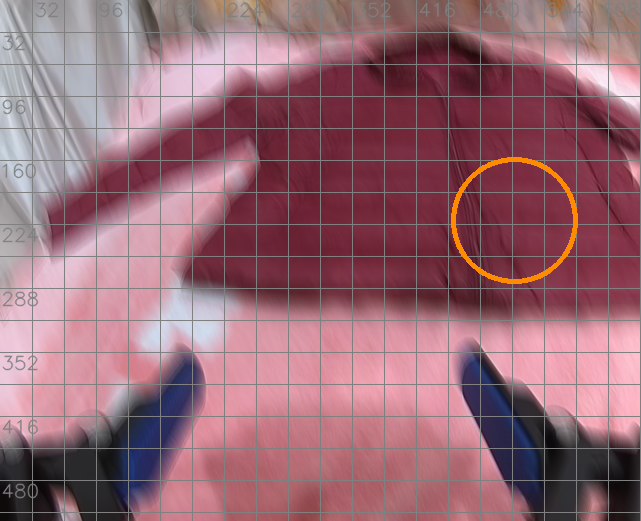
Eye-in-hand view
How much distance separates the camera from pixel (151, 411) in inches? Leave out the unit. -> 3.1
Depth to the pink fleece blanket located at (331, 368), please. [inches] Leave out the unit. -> 9.6
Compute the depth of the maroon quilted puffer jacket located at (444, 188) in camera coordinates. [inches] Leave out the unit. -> 12.4
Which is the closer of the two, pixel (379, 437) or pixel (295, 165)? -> pixel (379, 437)
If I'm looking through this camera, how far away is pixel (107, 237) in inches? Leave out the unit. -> 15.9
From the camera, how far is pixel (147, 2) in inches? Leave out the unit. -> 21.8
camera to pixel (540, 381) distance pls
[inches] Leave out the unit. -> 8.0
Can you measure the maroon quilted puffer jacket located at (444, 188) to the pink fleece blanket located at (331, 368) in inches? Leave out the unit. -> 7.8
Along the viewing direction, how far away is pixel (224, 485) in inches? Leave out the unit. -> 7.8
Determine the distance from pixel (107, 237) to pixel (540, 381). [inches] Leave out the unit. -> 19.6
